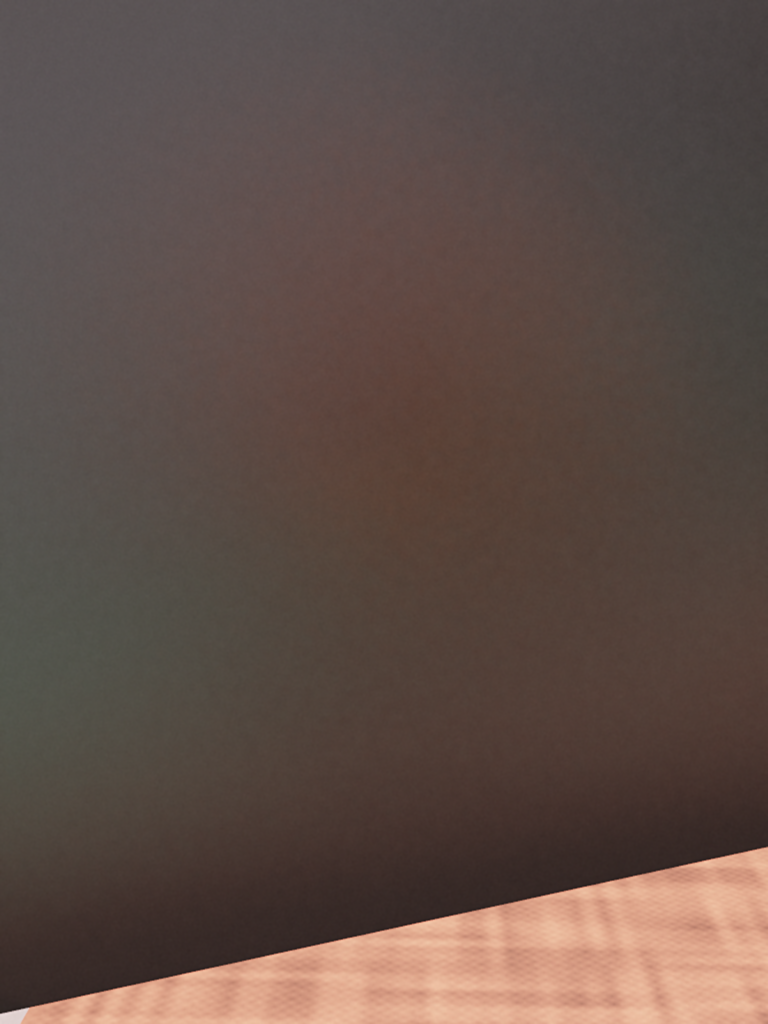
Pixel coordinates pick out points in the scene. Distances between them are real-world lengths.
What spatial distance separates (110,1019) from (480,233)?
3.29 inches

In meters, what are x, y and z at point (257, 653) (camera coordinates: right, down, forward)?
(-0.012, 0.014, 0.135)

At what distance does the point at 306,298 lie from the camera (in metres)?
0.133

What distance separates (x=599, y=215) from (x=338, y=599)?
0.161 feet

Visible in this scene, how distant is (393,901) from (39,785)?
0.041 m

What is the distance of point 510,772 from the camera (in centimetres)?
15.0

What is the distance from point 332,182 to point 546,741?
0.064 meters

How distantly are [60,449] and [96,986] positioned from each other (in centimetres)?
5.2

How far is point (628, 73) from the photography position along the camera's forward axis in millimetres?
145

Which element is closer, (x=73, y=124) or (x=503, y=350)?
(x=73, y=124)

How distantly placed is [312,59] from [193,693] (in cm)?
6.1

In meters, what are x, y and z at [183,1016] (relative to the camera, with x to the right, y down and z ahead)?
(-0.019, 0.047, 0.128)

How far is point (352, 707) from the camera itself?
0.462 feet

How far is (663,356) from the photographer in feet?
0.499

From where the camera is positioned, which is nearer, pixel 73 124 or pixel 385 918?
pixel 73 124

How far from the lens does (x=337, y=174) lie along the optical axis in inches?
5.22

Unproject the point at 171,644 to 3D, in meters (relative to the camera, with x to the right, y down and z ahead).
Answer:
(-0.020, 0.013, 0.131)

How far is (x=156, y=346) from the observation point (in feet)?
0.417

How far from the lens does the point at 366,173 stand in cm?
13.4

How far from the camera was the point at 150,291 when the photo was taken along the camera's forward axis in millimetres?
126
